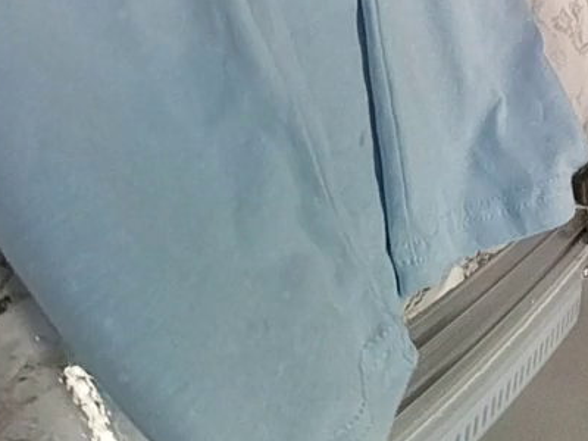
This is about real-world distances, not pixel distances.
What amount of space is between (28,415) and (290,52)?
12.6 centimetres

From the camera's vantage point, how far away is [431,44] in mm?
183

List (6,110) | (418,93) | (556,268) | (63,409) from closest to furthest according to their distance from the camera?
(6,110) < (63,409) < (418,93) < (556,268)

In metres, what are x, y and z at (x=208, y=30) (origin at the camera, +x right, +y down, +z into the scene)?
(-0.022, -0.051, 0.123)

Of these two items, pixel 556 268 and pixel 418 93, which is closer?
pixel 418 93

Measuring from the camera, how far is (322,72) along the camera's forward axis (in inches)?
6.09

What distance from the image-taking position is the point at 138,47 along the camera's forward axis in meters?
0.112

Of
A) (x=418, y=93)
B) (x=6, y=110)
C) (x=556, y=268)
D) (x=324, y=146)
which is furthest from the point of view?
(x=556, y=268)

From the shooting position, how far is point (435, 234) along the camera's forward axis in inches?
7.66

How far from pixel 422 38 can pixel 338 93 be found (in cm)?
5.0

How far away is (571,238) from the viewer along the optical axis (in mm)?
337

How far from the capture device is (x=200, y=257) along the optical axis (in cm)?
12.8

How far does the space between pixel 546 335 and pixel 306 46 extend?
296 millimetres

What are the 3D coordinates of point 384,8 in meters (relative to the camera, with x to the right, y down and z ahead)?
(0.032, -0.076, 0.165)

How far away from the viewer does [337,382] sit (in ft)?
0.533

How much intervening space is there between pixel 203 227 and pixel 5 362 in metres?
0.062

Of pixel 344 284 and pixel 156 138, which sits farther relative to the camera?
pixel 344 284

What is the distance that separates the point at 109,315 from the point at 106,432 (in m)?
0.040

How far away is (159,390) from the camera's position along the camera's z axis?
12.0 centimetres

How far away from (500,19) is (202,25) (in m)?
0.159

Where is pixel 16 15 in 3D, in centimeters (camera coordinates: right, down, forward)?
(-6.0, -4.6, 9.1)

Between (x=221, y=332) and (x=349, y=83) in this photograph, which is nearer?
(x=221, y=332)

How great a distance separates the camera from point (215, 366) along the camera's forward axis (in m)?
0.130
